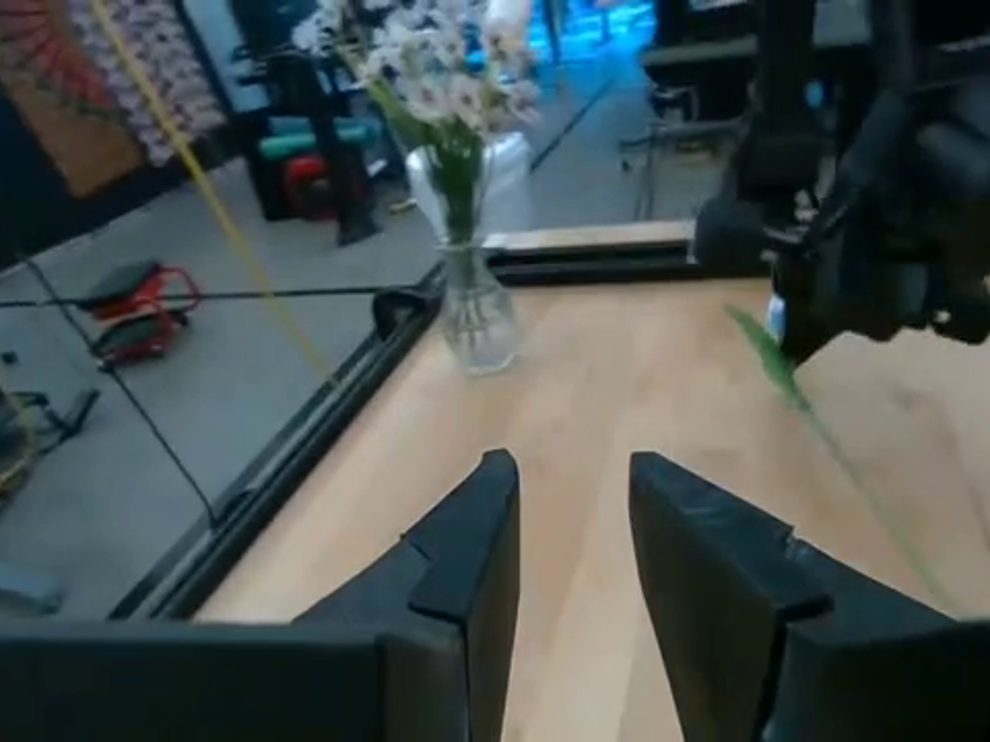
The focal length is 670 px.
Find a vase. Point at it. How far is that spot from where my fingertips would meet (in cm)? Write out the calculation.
Where the fingertips would meet: at (572, 495), depth ≈ 11.0 cm
Vase: at (479, 326), depth ≈ 63.0 cm
Forward = object depth − fingertip depth = 63.0 − 11.0 = 52.0 cm
Right of the fingertips ≈ -4.0 cm
Down from the fingertips ≈ -6.8 cm
Straight-line distance = √(forward² + right² + down²) = √(52.0² + (-4.0)² + (-6.8)²) = 52.6 cm
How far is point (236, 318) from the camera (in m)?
3.516
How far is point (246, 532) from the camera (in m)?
0.515
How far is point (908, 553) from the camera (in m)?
0.385
